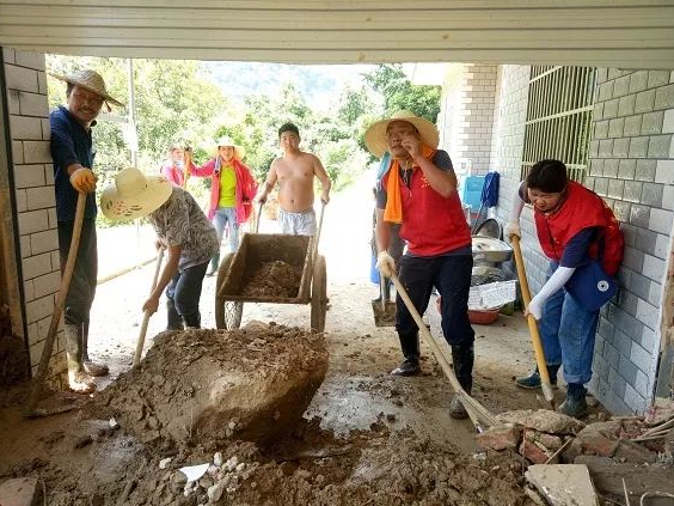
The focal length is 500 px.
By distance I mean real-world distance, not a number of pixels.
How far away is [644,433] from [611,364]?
99 cm

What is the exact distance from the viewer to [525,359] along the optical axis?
4.45 meters

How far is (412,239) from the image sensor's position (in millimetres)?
3534

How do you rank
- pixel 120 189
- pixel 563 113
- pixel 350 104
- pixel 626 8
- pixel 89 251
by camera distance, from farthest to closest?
pixel 350 104, pixel 563 113, pixel 89 251, pixel 120 189, pixel 626 8

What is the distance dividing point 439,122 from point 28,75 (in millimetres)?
14203

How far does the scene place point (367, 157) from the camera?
22672mm

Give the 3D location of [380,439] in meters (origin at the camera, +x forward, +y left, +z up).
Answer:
(2.91, -0.25, -1.09)

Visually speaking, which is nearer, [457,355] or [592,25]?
[592,25]

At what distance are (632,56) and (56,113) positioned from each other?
11.2 ft

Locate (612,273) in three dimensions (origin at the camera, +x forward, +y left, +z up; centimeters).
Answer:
(333, -182, -13)

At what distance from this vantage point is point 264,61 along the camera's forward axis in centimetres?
266

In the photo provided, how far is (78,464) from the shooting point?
240 centimetres

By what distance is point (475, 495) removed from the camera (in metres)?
2.07

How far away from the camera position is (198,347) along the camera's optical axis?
9.31 ft

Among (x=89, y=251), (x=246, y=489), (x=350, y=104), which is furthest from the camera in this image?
(x=350, y=104)

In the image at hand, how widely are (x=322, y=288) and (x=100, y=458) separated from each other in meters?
2.54

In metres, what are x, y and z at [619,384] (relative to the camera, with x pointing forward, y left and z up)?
(3.31, -1.86, -0.87)

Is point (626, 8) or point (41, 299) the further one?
point (41, 299)

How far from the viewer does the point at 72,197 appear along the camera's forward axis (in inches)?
136

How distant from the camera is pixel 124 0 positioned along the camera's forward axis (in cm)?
256

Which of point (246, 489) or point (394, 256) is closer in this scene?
point (246, 489)

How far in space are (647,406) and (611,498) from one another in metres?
1.08

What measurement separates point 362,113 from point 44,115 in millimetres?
21864
